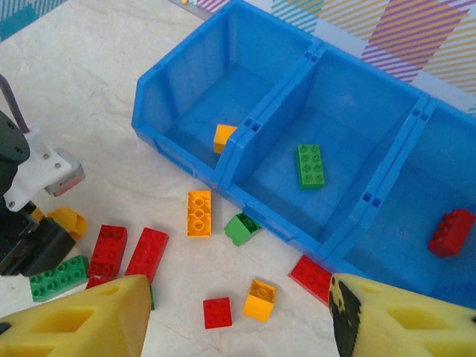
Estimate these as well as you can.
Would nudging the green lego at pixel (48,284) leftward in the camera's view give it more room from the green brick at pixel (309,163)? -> Yes
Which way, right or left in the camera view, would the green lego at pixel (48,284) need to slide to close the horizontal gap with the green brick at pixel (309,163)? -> Right
